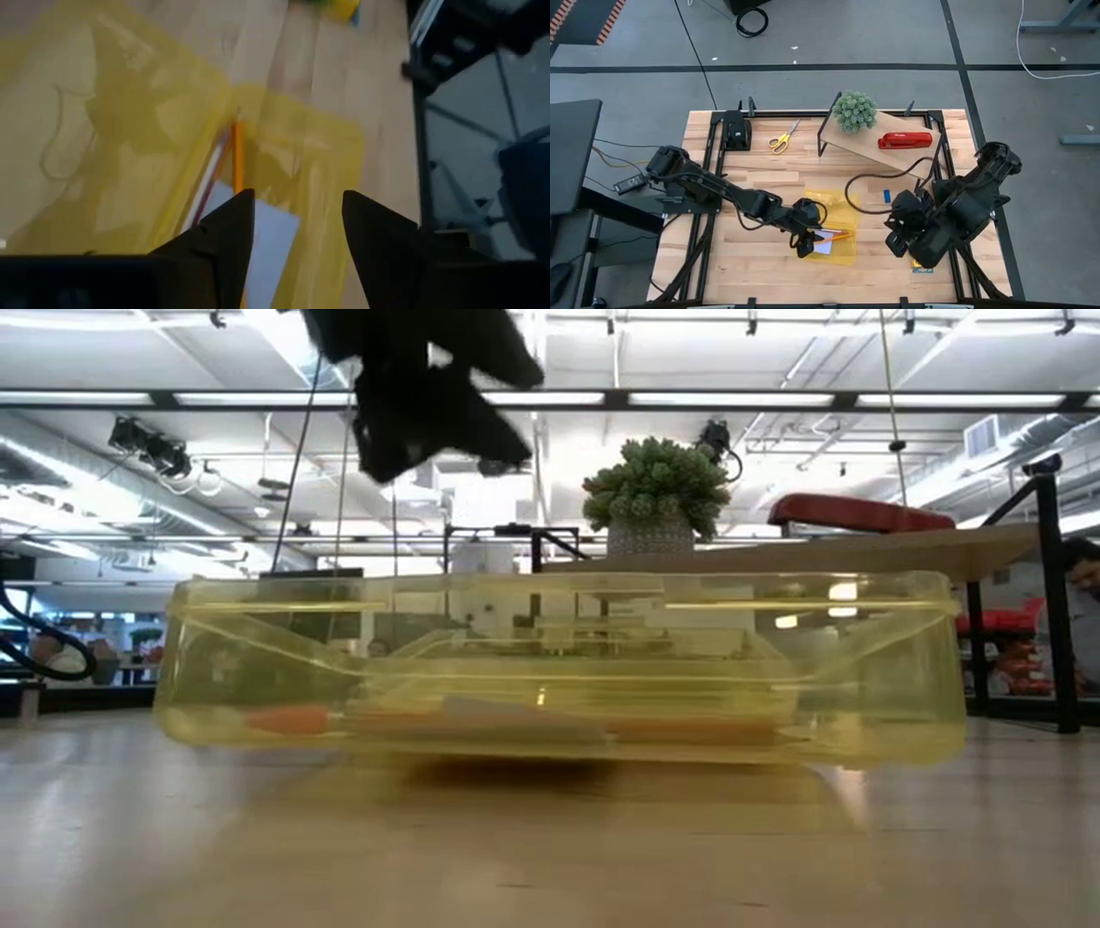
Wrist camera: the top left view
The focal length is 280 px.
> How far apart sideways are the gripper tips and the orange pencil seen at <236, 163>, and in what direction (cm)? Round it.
Roughly 5 centimeters left for the orange pencil seen at <236, 163>.
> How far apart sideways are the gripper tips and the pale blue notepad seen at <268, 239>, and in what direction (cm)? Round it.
Roughly 2 centimeters left for the pale blue notepad seen at <268, 239>.
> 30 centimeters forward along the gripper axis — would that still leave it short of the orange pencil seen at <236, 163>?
No
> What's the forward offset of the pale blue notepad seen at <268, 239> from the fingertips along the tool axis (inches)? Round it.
Approx. 4 inches.
